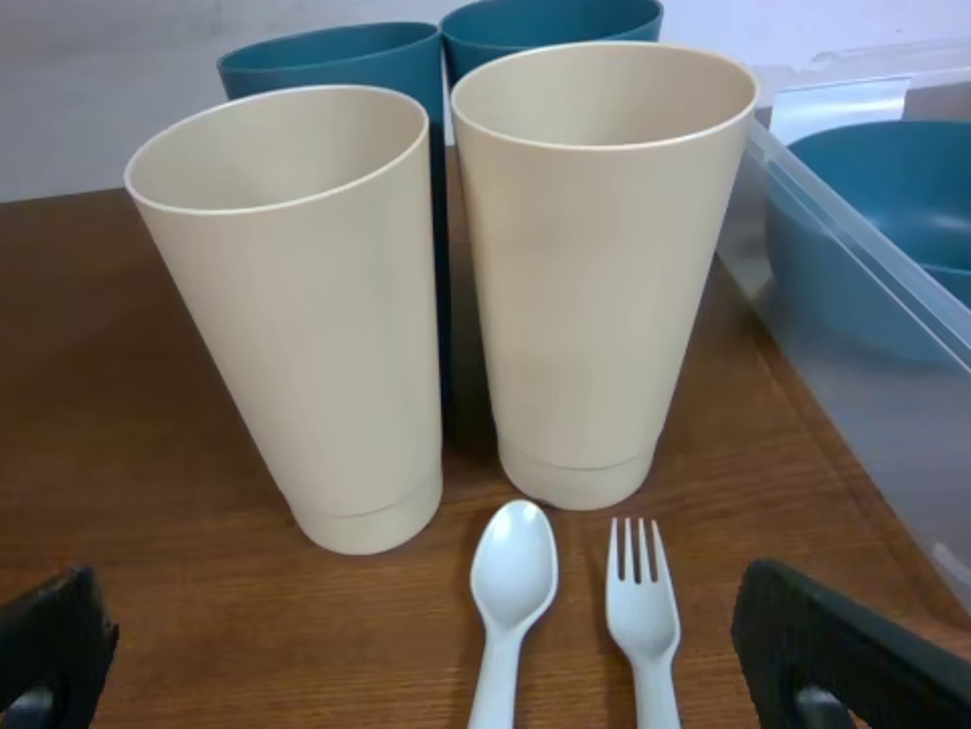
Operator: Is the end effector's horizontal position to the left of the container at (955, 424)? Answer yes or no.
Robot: yes
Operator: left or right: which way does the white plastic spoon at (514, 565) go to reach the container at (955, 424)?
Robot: right
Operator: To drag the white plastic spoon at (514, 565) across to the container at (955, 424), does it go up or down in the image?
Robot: up
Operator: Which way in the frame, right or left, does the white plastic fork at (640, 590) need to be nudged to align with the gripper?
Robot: left
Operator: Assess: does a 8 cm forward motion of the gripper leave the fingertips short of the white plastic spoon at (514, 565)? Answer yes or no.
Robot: yes
